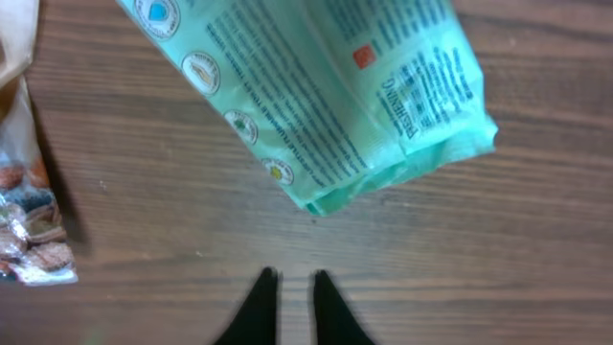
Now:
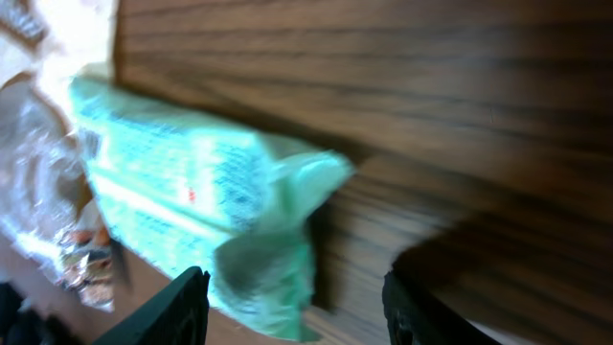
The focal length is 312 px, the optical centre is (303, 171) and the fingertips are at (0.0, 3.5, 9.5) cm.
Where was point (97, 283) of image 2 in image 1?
[44, 243]
